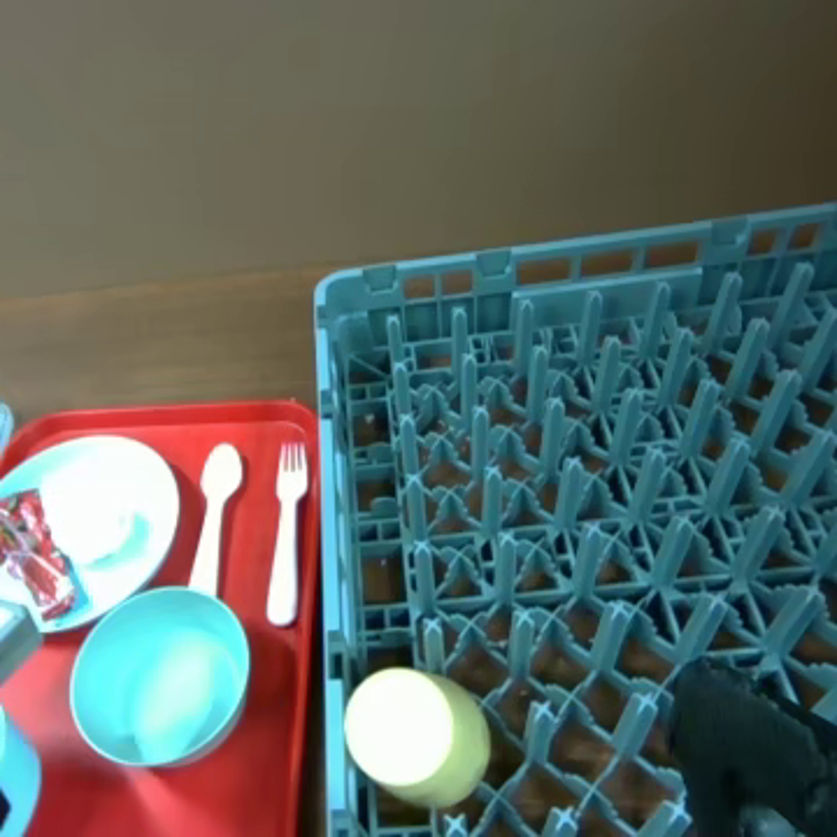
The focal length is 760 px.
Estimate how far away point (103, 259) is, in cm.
82.2
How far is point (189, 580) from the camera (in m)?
0.577
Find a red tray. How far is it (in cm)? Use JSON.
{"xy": [219, 798], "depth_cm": 47.2}
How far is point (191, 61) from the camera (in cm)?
65.6
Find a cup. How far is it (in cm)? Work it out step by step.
Location: (417, 721)
Edge pixels: (349, 701), (484, 769)
Size in the image = sqrt((484 - 349)^2 + (769 - 701)^2) = 151 px
True size: about 8.3 cm
Distance from the camera = focal length * true size / size in the image = 760 * 8.3 / 151 = 41.8 cm
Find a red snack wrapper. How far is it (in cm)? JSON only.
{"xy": [12, 519], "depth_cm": 62.6}
